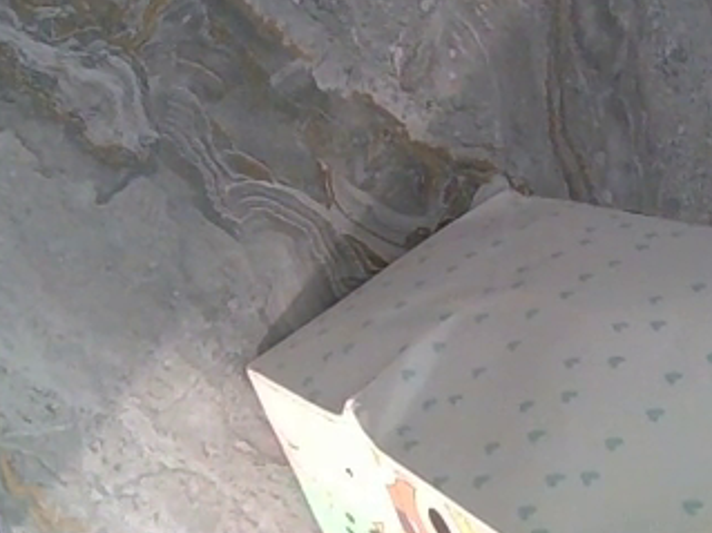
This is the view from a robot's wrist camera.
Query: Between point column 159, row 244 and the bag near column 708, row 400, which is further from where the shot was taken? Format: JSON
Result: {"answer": "point column 159, row 244"}
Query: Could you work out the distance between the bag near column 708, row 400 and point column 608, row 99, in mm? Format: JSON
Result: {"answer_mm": 178}
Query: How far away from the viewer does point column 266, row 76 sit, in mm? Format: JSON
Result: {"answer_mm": 245}
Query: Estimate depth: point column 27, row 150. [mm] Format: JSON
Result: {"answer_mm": 214}
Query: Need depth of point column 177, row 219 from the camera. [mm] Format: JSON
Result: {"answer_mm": 239}
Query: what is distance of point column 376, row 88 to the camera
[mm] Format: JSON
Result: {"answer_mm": 266}
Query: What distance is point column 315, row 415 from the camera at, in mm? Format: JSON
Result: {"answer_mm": 222}
